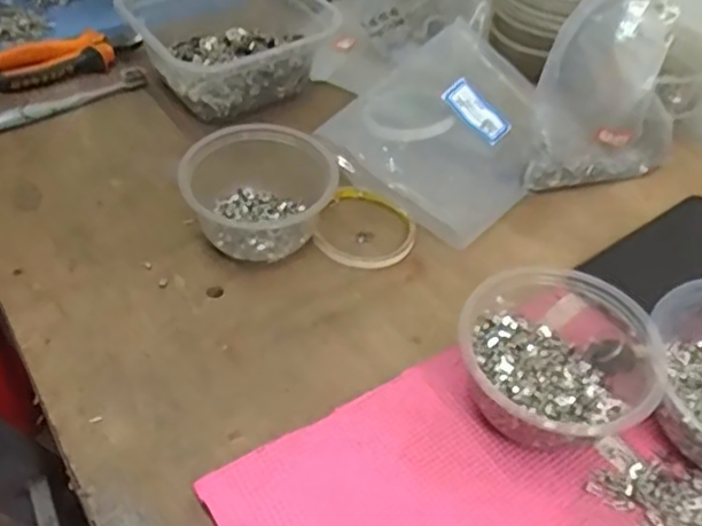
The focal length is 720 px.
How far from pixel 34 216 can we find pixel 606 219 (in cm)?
46.1

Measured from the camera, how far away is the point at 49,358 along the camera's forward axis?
47.3 centimetres

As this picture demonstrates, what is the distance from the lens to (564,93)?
600mm

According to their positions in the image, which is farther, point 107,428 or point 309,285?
point 309,285

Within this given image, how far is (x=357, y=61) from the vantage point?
2.454 feet

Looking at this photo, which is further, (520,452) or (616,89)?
(616,89)

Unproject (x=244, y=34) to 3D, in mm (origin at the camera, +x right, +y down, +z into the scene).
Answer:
(-106, -228, 713)

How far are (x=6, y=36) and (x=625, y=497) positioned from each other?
26.78 inches

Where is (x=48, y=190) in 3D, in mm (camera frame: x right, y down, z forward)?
(-244, -58, 566)

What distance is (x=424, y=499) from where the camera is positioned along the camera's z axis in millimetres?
417

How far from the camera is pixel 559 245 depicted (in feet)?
1.907

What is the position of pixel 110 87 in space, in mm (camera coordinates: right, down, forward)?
(-230, -168, 676)

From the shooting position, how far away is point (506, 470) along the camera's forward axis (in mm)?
435

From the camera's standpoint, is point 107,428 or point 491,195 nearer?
point 107,428

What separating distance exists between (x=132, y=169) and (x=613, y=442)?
16.81 inches

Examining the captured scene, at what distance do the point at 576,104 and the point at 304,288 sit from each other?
0.274 meters

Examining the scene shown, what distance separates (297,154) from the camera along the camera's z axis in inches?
22.70

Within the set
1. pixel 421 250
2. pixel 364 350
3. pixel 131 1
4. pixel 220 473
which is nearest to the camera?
pixel 220 473

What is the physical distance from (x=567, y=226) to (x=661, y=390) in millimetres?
215

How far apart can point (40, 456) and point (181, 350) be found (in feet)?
1.825

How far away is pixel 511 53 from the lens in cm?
74.4

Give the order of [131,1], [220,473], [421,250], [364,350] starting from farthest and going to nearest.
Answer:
[131,1] → [421,250] → [364,350] → [220,473]

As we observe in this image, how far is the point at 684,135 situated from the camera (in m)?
0.679
